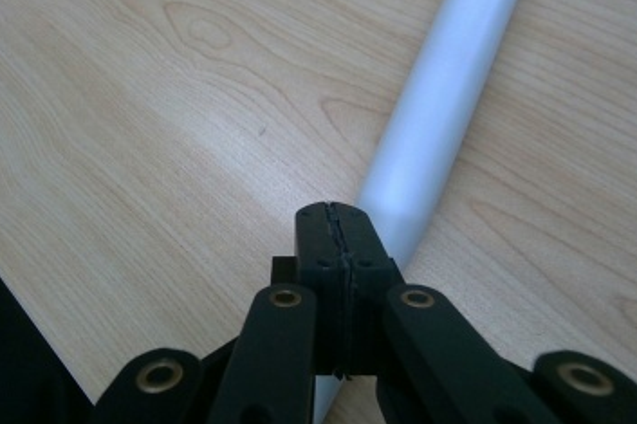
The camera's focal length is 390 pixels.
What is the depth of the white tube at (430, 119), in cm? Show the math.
True size ≈ 2.5 cm
Edge pixels: (395, 106), (464, 133)
Apparent size = √((464 − 395)² + (133 − 106)²) = 74 px
Distance = focal length × true size ÷ apparent size = 390 × 2.5 ÷ 74 = 13.2 cm
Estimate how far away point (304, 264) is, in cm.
7.8
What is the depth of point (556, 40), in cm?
15.0
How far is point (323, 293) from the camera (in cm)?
7.8
